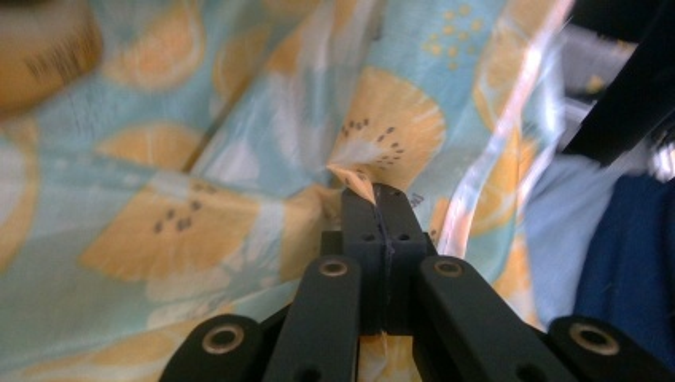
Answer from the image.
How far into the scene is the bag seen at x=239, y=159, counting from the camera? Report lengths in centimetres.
14.0 centimetres
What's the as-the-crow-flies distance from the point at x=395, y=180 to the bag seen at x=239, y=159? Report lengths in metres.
0.065 metres
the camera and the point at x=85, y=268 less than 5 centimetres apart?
nope
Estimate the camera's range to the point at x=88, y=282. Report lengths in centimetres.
9.7 centimetres
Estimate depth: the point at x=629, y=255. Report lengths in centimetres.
24.1 centimetres
